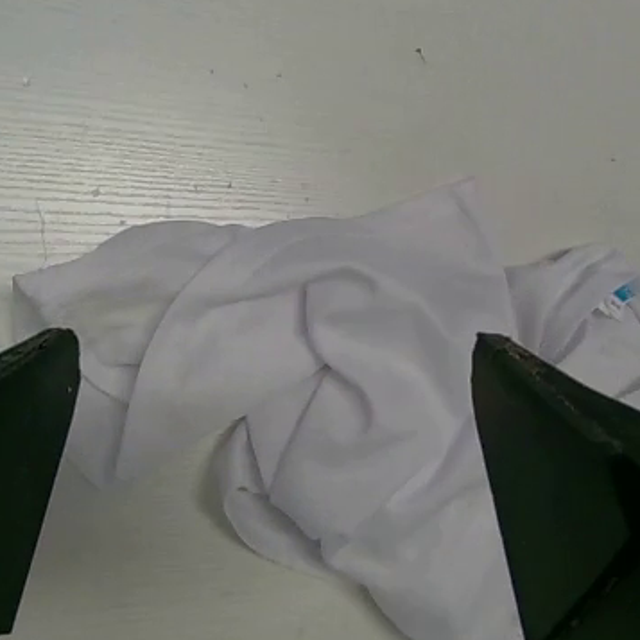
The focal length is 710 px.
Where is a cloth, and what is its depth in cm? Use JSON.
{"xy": [323, 334], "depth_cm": 33.7}
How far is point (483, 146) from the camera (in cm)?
42.3
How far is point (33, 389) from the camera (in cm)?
12.7
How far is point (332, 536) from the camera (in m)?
0.34
